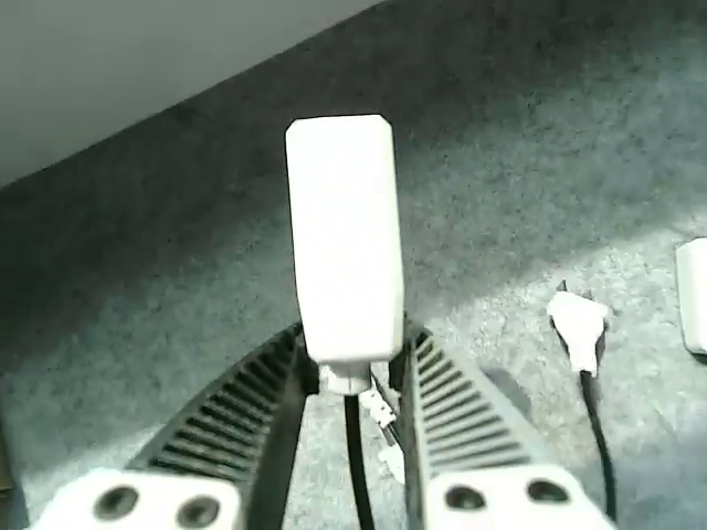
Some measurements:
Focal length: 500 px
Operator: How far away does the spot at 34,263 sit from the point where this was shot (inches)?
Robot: Roughly 11.5 in
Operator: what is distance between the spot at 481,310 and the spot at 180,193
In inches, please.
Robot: Roughly 7.0 in
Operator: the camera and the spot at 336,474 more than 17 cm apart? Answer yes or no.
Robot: Yes
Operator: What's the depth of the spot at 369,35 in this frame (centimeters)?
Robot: Roughly 28.7 cm
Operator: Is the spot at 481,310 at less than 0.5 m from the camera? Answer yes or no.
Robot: Yes
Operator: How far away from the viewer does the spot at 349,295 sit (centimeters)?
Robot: Roughly 10.6 cm
